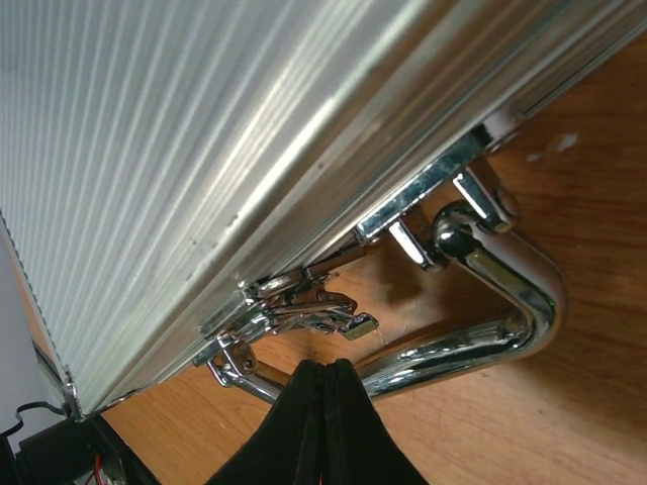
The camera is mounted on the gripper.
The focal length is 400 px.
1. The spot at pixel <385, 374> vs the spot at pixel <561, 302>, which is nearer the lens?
the spot at pixel <561, 302>
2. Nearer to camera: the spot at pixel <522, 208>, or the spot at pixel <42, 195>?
the spot at pixel <522, 208>
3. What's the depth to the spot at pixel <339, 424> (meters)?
about 0.062 m
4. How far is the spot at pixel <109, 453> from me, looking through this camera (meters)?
about 0.382 m
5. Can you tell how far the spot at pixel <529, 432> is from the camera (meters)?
about 0.092 m
